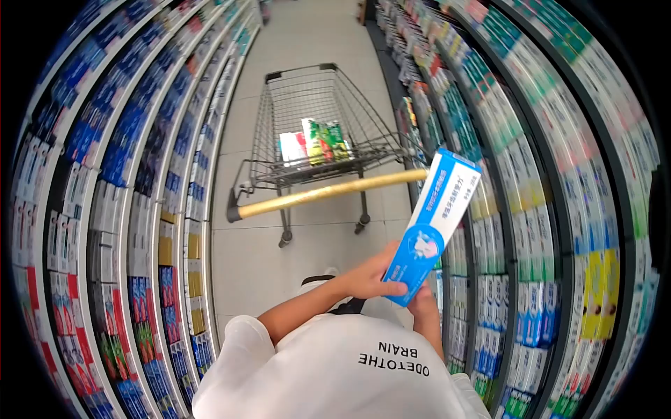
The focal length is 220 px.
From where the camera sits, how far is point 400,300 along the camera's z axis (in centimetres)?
29.6

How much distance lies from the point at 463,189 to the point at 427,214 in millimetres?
51

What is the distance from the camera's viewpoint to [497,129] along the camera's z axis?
59.5 cm

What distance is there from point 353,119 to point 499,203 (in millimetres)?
733

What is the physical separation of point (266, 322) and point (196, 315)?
1.068 meters

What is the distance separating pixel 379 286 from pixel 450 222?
0.455 ft

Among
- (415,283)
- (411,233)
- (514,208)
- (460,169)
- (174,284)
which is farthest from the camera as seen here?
(174,284)

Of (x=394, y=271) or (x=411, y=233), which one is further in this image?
(x=394, y=271)

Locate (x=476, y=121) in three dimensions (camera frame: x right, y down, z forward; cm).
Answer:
(58.7, -41.0, 70.5)

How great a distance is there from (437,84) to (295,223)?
48.75 inches

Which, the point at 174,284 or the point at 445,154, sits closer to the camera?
the point at 445,154

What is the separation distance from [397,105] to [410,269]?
1593mm

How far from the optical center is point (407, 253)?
25.7 centimetres

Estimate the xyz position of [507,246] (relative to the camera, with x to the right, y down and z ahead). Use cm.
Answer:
(62.7, 10.8, 61.0)

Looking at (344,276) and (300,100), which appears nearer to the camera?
(344,276)

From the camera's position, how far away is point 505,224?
0.620m

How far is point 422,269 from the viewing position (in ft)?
0.837

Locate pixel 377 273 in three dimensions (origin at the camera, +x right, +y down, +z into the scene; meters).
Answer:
(0.058, 0.084, 0.310)

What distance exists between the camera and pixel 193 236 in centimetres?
111.6

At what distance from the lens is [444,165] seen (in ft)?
0.625

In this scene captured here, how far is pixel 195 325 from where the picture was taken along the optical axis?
94.5cm

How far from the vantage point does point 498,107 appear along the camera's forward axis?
55.2 centimetres

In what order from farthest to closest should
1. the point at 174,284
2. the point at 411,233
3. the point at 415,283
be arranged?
the point at 174,284
the point at 415,283
the point at 411,233
